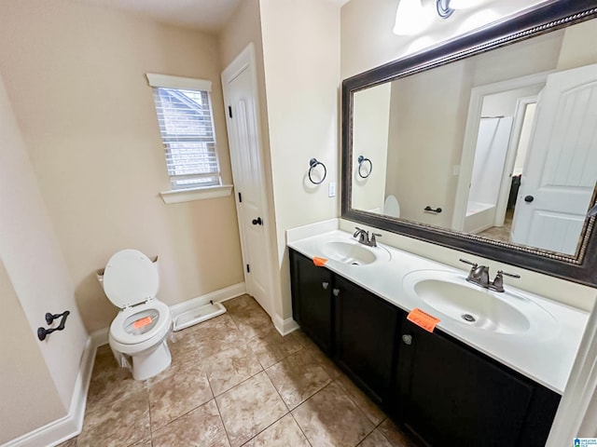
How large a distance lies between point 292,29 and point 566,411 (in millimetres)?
2025

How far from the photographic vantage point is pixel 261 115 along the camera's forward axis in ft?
5.29

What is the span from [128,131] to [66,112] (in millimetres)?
340

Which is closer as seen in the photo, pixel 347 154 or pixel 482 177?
pixel 482 177

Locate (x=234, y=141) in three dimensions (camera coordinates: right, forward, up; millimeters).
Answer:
(-553, 2094, 714)

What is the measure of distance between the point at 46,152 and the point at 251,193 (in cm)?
136

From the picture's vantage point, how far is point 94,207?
1.79 metres

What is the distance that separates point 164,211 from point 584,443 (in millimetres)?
2383

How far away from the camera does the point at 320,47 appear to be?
65.6 inches

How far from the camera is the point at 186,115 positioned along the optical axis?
2016 millimetres

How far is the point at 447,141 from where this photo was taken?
133 cm

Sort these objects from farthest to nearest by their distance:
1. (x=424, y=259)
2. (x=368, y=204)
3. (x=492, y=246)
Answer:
(x=368, y=204) > (x=424, y=259) > (x=492, y=246)

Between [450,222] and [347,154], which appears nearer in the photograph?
[450,222]

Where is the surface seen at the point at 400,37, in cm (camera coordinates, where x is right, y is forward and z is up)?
(58, 138, 106)

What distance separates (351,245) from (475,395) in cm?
106

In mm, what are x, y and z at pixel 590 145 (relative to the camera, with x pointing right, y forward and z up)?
(1068, 887, 285)

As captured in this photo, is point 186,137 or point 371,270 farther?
point 186,137

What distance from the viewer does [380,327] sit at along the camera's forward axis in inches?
47.4

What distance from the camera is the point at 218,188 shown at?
88.0 inches

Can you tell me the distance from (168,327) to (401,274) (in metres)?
1.59

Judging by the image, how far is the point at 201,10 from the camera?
1.66 m

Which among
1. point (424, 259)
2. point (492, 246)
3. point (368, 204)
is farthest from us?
point (368, 204)

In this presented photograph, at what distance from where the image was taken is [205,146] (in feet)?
7.04
